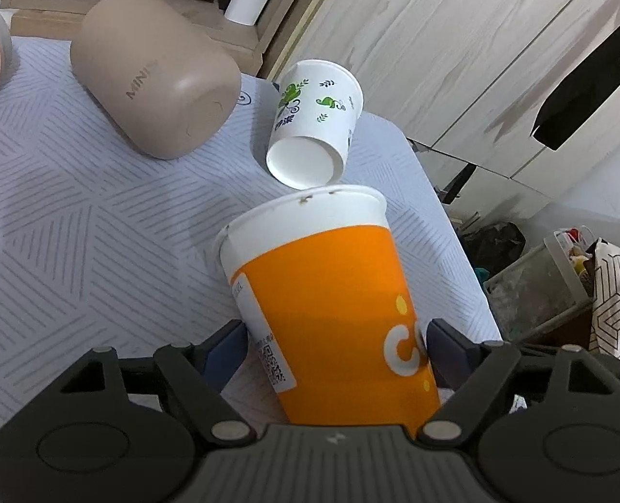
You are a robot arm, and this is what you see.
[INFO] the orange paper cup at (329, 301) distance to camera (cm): 12.5
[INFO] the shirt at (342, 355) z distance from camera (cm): not in the image
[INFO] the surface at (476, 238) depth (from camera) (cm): 113.6
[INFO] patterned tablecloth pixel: (63, 233)
